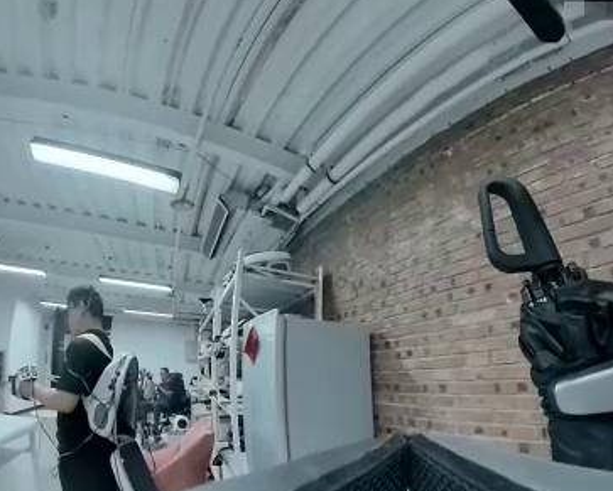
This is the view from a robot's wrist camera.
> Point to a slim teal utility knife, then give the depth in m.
Slim teal utility knife not found.
> Let me check the distance from the umbrella at (581,334) to point (390,420).
Approx. 1.33 m.
